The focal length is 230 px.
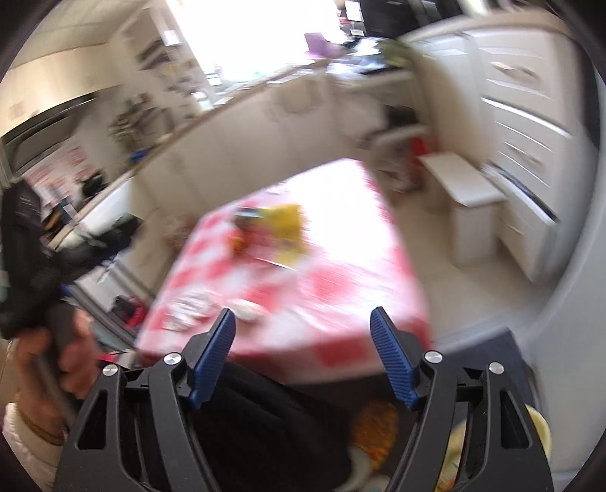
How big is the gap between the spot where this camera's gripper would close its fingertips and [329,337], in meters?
0.127

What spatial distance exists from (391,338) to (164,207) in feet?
6.054

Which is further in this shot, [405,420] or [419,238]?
[419,238]

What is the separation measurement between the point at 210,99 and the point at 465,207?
186.4 centimetres

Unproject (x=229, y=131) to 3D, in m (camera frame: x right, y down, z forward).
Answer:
(-0.428, -0.712, 1.177)

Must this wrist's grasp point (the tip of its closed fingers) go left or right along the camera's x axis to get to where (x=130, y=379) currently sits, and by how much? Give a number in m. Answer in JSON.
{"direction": "left", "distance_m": 0.073}

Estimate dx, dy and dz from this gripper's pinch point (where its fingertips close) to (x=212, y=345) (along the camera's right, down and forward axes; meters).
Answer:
(-0.040, 0.003, -0.041)

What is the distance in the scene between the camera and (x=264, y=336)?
10.91 inches

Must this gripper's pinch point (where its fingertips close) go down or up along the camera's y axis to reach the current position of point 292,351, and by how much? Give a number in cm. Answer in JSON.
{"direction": "down", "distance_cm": 7.5}

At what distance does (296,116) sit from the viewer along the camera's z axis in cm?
110.5

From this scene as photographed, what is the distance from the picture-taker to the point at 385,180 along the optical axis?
1.103 m

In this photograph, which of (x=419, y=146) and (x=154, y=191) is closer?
(x=419, y=146)

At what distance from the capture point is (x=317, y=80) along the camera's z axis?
948 mm

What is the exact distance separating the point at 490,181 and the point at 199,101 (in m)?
1.846

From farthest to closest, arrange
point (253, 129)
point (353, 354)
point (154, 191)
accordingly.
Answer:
point (154, 191)
point (253, 129)
point (353, 354)

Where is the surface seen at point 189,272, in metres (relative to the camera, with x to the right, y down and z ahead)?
(-0.259, 0.043, 0.488)

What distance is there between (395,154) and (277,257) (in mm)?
1082

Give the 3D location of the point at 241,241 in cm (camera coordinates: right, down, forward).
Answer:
(-12.5, -2.5, 46.6)

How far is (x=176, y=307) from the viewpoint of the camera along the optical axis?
15.22 inches

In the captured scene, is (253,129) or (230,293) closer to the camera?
(230,293)

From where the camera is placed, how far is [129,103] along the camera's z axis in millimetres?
1302

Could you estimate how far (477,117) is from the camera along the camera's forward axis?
0.498m

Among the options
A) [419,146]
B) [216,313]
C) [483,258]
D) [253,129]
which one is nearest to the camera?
[216,313]

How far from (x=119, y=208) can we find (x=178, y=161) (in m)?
0.518

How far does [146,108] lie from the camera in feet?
4.531

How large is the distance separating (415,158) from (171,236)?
5.280 feet

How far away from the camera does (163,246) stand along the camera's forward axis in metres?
1.511
